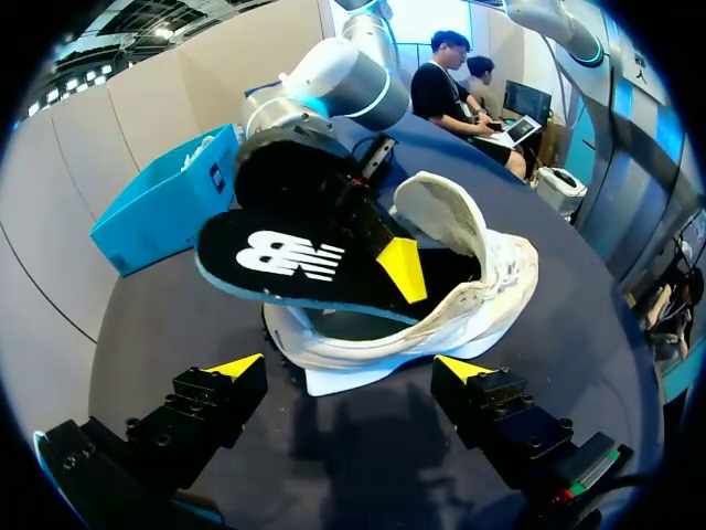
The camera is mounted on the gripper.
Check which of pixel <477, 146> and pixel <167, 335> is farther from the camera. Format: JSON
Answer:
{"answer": "pixel <477, 146>"}
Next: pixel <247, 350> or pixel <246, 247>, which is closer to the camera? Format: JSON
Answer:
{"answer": "pixel <246, 247>"}
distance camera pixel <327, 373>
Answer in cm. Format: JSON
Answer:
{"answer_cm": 17.5}
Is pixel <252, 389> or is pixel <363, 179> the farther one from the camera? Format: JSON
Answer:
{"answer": "pixel <363, 179>"}
